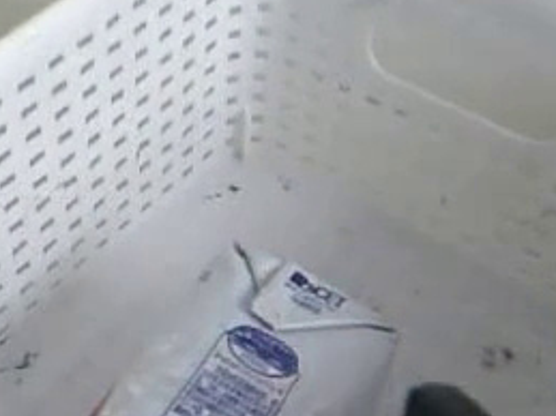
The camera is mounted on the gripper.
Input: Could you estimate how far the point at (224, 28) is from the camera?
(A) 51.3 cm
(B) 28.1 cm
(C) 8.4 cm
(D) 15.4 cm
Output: (B)
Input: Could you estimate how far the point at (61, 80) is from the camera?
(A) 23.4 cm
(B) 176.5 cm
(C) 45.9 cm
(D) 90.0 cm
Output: (A)
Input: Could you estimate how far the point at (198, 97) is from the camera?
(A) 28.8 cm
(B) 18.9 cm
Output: (A)
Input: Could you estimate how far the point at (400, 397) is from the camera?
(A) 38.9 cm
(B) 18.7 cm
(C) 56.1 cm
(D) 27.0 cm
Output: (D)
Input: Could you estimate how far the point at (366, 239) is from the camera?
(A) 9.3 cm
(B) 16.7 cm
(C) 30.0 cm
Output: (C)
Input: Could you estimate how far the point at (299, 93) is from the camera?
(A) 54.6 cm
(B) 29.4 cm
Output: (B)
